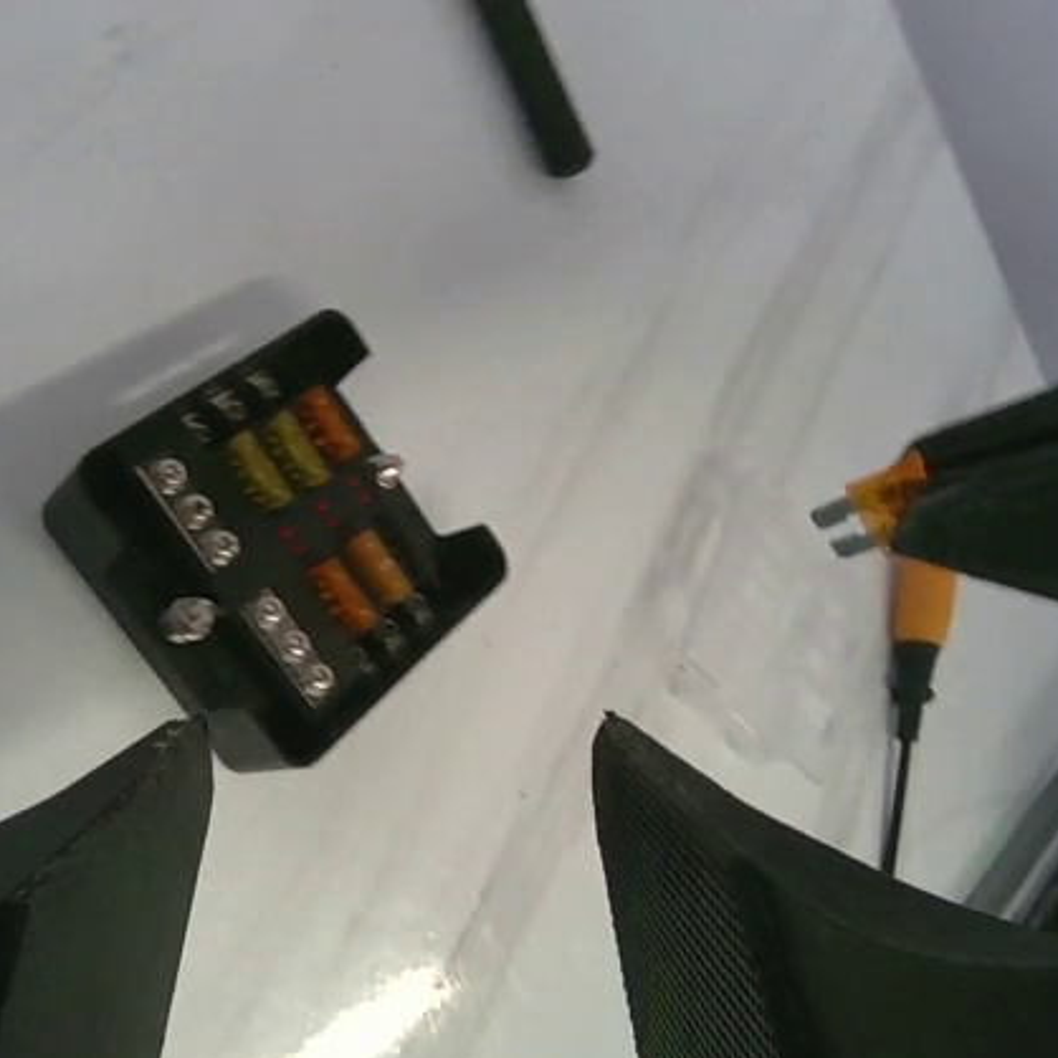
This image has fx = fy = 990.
Not the length, the width: how wide is the black fuse box? No need to be exact. Say it as you would aloud.
Eighty-three millimetres.
